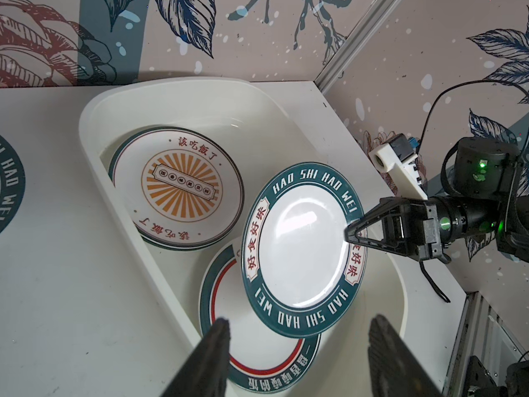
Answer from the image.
You're looking through the wrist camera. How would you move to aim straight at the white plate at <271, 358>? Report lengths in cm. Answer: Left: 3.5 cm; down: 27.8 cm.
In the approach direction, what's the distance between the fingertips and the white plate at <271, 358>? Report lengths in cm. Answer: Approximately 15.6 cm.
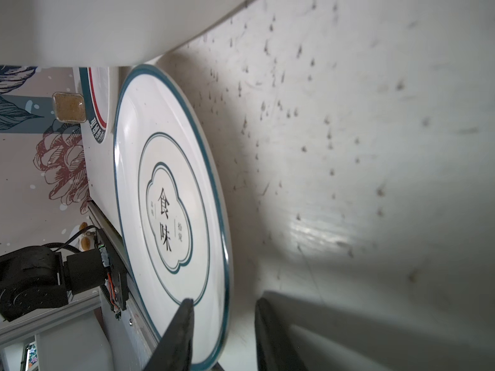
You're looking through the wrist camera. How would you move to aim straight at the white plate at <171, 205>? Report lengths in cm. Answer: Left: 3.7 cm; up: 1.2 cm.
In the approach direction, what's the distance between the fingertips and the white plate at <171, 205>? Report lengths in cm. Answer: Approximately 6.4 cm.
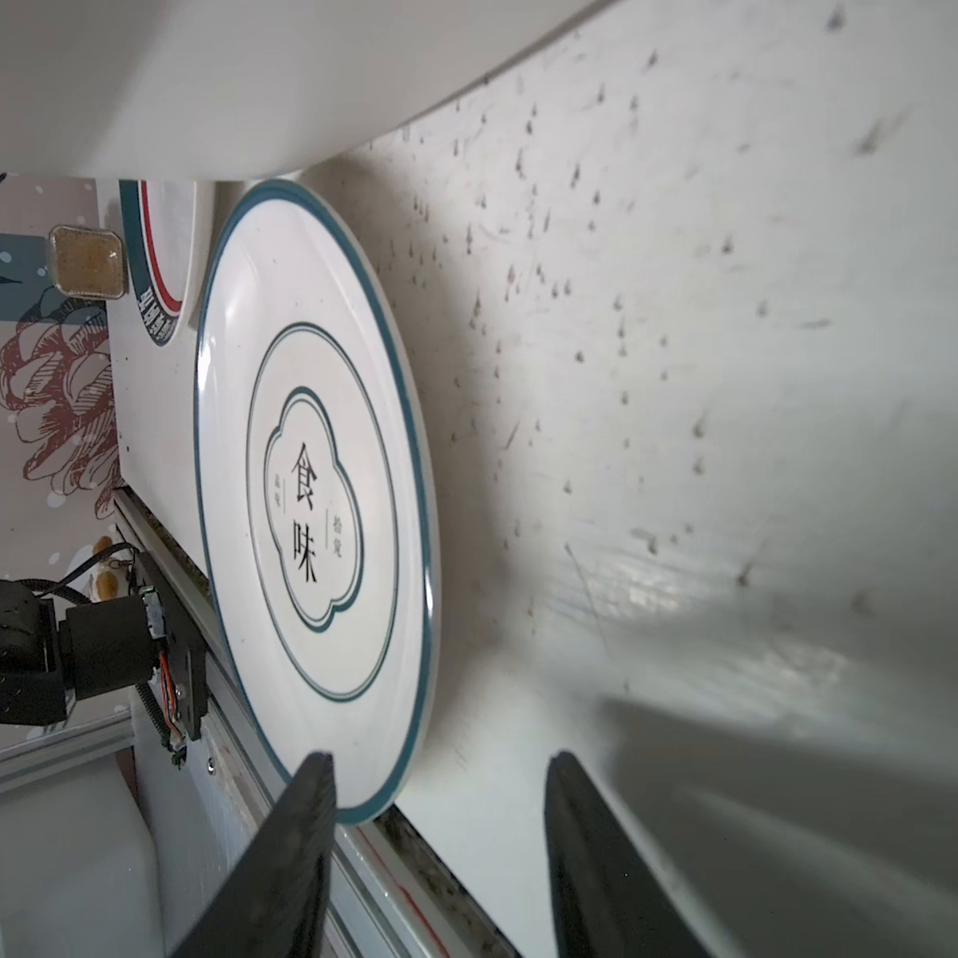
You're looking through the wrist camera. How would you move to aim straight at the white plate at <316, 500>? Report lengths in cm. Answer: Left: 4.1 cm; up: 0.2 cm.
In the approach direction, what's the distance between the fingertips and the white plate at <316, 500>? Report lengths in cm. Answer: Approximately 9.1 cm.
